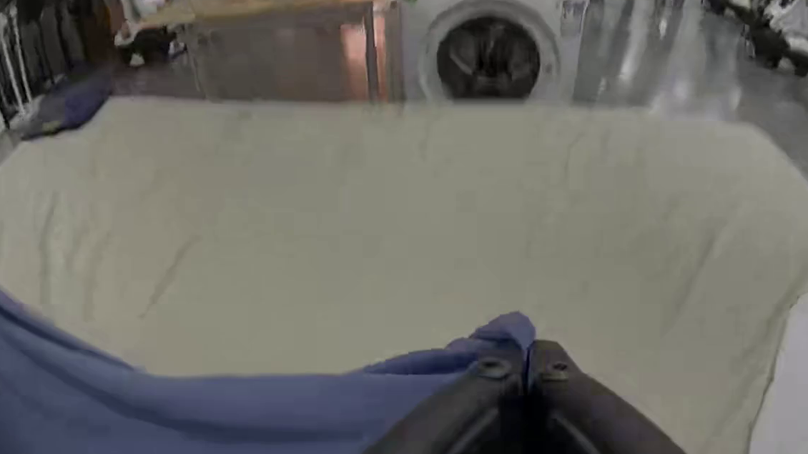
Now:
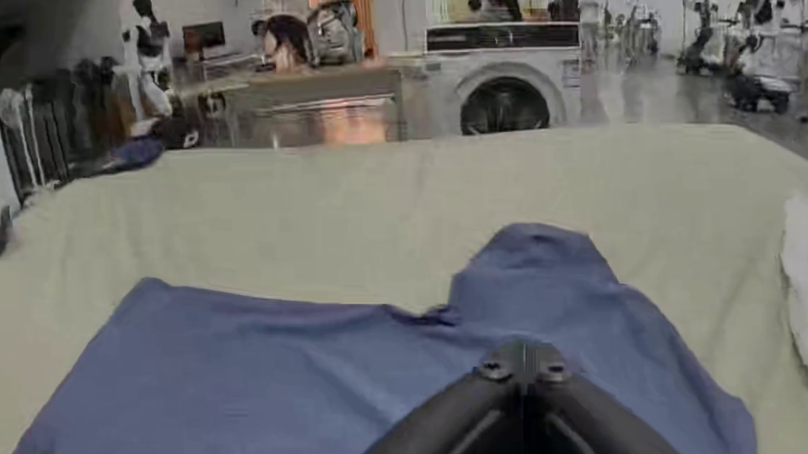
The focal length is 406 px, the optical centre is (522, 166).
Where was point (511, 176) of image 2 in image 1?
[447, 195]
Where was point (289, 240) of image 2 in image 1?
[175, 278]
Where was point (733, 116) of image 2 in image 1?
[750, 75]
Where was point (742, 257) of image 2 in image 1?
[703, 412]
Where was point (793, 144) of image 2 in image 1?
out of view
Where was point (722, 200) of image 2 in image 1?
[710, 286]
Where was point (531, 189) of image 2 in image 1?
[463, 228]
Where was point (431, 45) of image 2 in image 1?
out of view
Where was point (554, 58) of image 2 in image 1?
out of view
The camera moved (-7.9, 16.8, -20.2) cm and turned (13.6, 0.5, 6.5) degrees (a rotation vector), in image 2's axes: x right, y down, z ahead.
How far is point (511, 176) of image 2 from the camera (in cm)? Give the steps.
Same point in image 1: (447, 195)
Lens distortion: small
Corrected for the turn = (447, 195) rotated by (-13.6, -0.5, -6.5) degrees = (449, 305)
Disparity in y = 305 - 176 = 129 px
Pixels from centre = 305 - 166 = 139 px
Depth = (focal length * move down - pixels from centre * move ahead) / disparity = (406 * 16.8 - 139 * (-20.2)) / 129 = (6820.8 - (-2807.8)) / 129 = 9628.6 / 129 = 74.6 cm
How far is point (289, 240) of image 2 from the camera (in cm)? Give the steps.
Same point in image 1: (175, 278)
Lens distortion: too large to triangulate
Depth: about 52.8 cm
